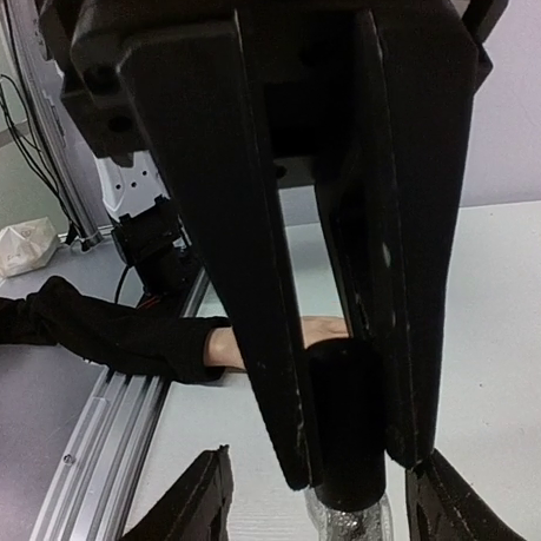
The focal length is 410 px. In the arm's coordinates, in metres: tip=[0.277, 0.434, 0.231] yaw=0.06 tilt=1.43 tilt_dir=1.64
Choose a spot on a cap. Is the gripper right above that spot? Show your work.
Cap: at (347, 428)
Where the gripper would land: (329, 461)
Offset right in the picture ≈ 0.006 m
Offset up in the picture ≈ -0.010 m, after correcting for the viewing angle (in raw pixels, the point is above the landing spot)
Picture right, in the arm's axes = (cos(yaw), sin(yaw)) = (cos(0.06), sin(0.06)) = (0.998, 0.060)
Picture up, in the arm's axes = (-sin(yaw), cos(yaw)) = (-0.060, 0.998)
Move = offset right × picture right + offset up × picture up = 0.006 × (0.998, 0.060) + (-0.010) × (-0.060, 0.998) = (0.007, -0.010) m
Goal = tip + move = (0.277, 0.434) + (0.007, -0.010) = (0.284, 0.424) m
Distance to move = √(0.007² + (-0.010)²) = 0.012 m
Lined up (within 0.02 m)? 0.012 < 0.02, so yes
